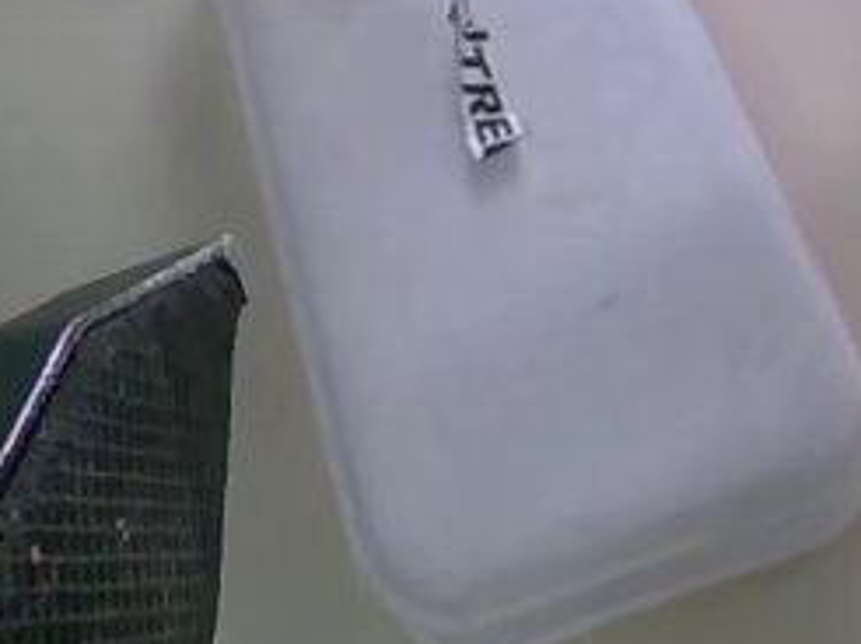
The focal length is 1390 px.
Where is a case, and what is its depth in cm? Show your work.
Pixel: (526, 187)
Endpoints: (280, 252), (735, 100)
Apparent size = sqrt((735 - 280)^2 + (252 - 100)^2) = 480 px
True size: about 9.0 cm
Depth = focal length * true size / apparent size = 1390 * 9.0 / 480 = 26.1 cm
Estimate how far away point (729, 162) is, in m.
0.257
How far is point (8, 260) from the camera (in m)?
0.271
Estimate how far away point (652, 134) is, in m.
0.261
